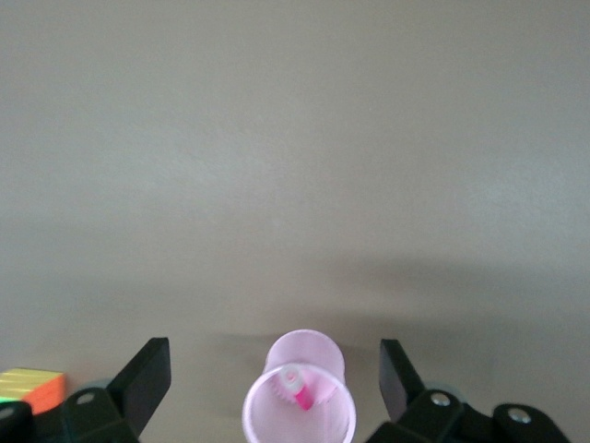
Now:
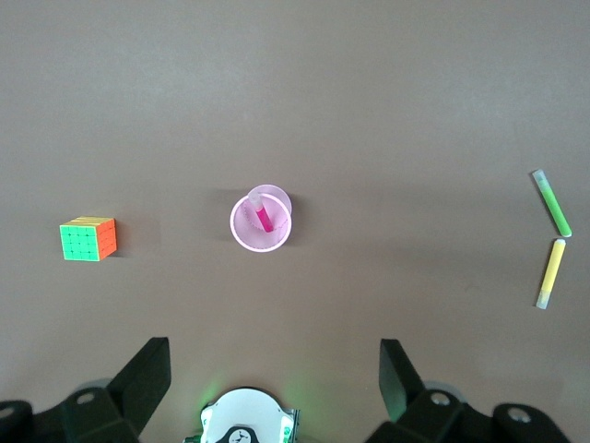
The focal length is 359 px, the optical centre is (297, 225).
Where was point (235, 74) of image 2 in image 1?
[264, 163]
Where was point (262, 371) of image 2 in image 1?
out of view
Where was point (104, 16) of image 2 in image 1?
[87, 86]
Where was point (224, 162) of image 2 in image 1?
[240, 293]
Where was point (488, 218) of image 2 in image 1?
out of view
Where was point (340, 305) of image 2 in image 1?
out of view
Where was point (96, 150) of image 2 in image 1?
[50, 269]
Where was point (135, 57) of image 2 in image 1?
[121, 140]
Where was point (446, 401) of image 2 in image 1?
on the gripper
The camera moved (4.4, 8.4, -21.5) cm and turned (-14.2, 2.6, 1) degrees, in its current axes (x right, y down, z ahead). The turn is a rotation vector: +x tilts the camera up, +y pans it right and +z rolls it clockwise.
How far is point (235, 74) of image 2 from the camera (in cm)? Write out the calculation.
In image 1: (264, 163)
Lens distortion: small
With the camera's turn undone = (264, 163) rotated by (14.2, -2.6, -1) degrees = (242, 65)
Shift in y = 65 − 74 = -9 px, too small to triangulate
Estimated depth ≈ 56.7 cm
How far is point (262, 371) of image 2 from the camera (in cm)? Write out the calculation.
In image 1: out of view, so can't triangulate
Estimated depth ≈ 71.0 cm
